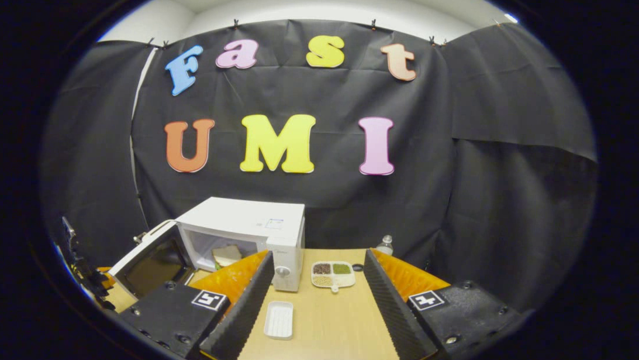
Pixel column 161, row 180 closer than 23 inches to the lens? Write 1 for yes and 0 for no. 0
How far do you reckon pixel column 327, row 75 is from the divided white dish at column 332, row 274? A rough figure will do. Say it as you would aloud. Thirty-nine inches.
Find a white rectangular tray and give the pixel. column 279, row 320
